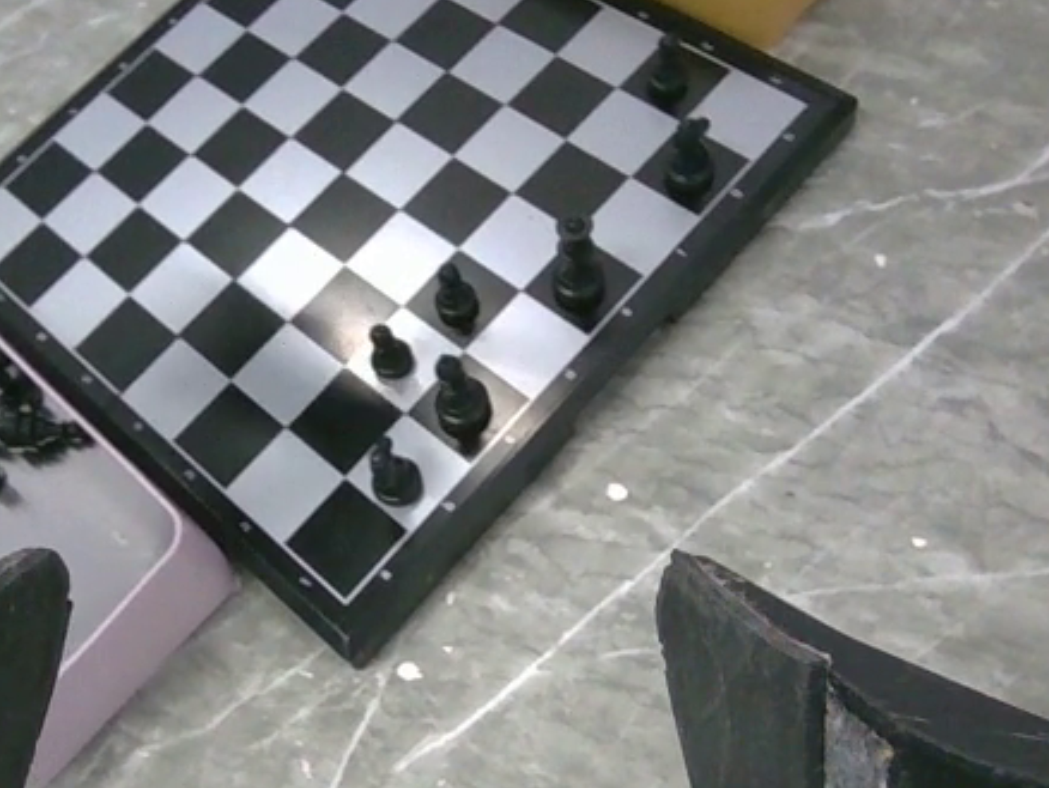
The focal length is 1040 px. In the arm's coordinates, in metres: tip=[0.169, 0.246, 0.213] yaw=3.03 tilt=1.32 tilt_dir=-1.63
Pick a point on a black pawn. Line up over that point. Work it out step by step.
Black pawn: at (398, 480)
Going straight down, the gripper lands at: (518, 782)
Error right in the image ≈ -0.033 m
Error up in the image ≈ 0.096 m
Image right, in the arm's axes = (cos(yaw), sin(yaw)) = (cos(3.03), sin(3.03)) = (-0.994, 0.111)
Image up, in the arm's axes = (-sin(yaw), cos(yaw)) = (-0.111, -0.994)
Move = error right * image right + error up * image up = -0.033 * (-0.994, 0.111) + 0.096 * (-0.111, -0.994) = (0.022, -0.099) m
Target = tip + move = (0.169, 0.246) + (0.022, -0.099) = (0.191, 0.147) m
Distance to move = sqrt(0.022^2 + (-0.099)^2) = 0.101 m
Lined up before the move (within 0.02 m)? 0.101 >= 0.02, so no
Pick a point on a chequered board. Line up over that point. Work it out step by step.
Chequered board: at (377, 108)
Going straight down, the gripper lands at: (518, 782)
Error right in the image ≈ -0.043 m
Error up in the image ≈ 0.268 m
Image right, in the arm's axes = (cos(yaw), sin(yaw)) = (cos(3.03), sin(3.03)) = (-0.994, 0.111)
Image up, in the arm's axes = (-sin(yaw), cos(yaw)) = (-0.111, -0.994)
Move = error right * image right + error up * image up = -0.043 * (-0.994, 0.111) + 0.268 * (-0.111, -0.994) = (0.013, -0.271) m
Target = tip + move = (0.169, 0.246) + (0.013, -0.271) = (0.182, -0.025) m
Distance to move = sqrt(0.013^2 + (-0.271)^2) = 0.271 m
Lined up before the move (within 0.02 m)? 0.271 >= 0.02, so no
